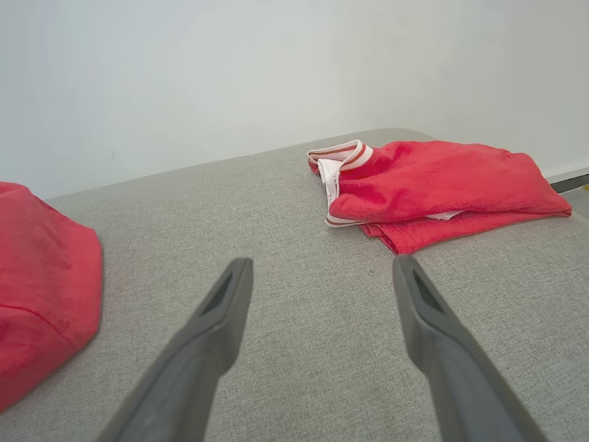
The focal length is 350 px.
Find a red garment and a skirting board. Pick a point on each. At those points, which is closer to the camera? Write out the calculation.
Red garment: at (403, 181), depth ≈ 28.2 cm
Skirting board: at (565, 174), depth ≈ 90.2 cm
Comparison: 28.2 < 90.2
Closer: red garment
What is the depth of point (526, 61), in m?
0.723
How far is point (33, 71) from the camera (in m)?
0.505
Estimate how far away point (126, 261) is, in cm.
29.1
